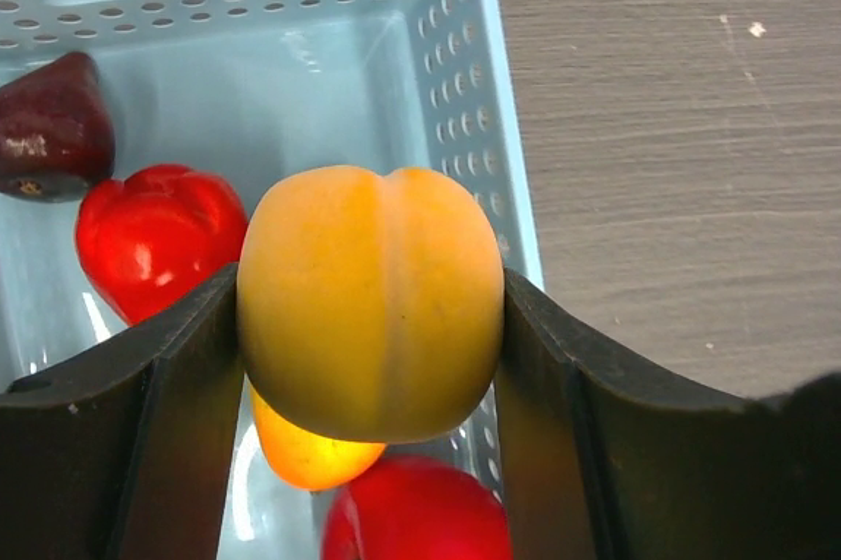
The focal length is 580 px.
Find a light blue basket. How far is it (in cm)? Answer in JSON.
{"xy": [345, 51], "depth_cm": 25.5}
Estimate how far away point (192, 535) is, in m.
0.099
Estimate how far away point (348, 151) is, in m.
0.256
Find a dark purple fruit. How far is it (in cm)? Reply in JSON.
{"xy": [41, 129], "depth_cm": 19.6}
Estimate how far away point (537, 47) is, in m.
0.271
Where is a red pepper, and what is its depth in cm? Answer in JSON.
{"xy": [155, 233], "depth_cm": 19.2}
